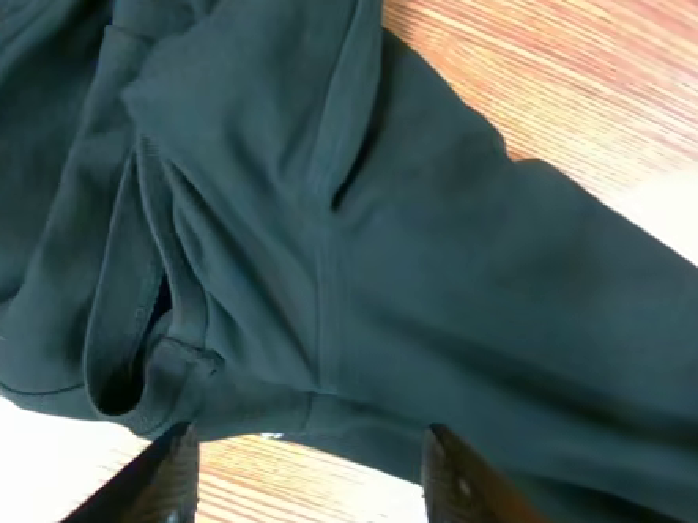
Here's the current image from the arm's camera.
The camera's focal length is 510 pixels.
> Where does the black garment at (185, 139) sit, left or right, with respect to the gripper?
The black garment at (185, 139)? left.
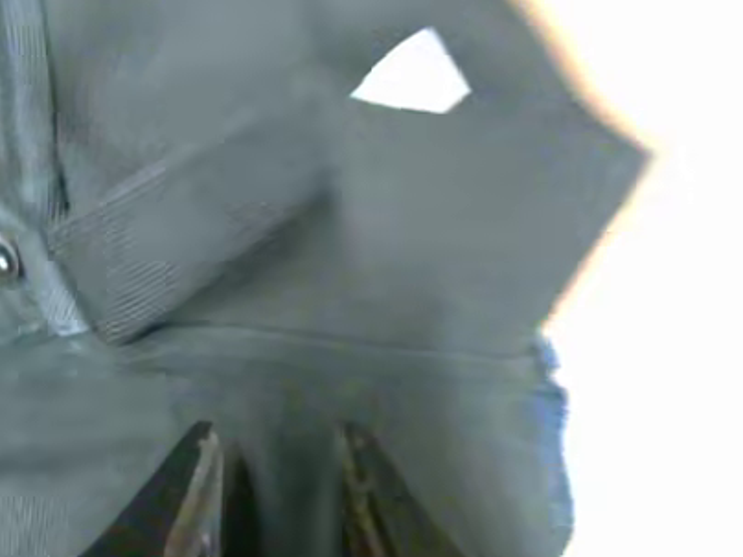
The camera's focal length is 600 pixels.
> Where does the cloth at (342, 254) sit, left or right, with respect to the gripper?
The cloth at (342, 254)? right.
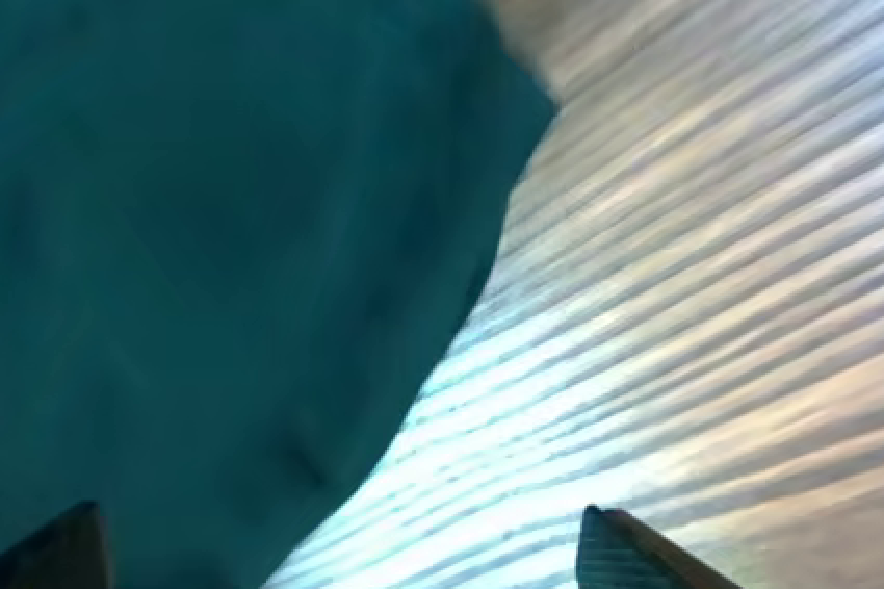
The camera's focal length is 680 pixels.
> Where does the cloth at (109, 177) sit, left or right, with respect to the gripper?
The cloth at (109, 177)? left.
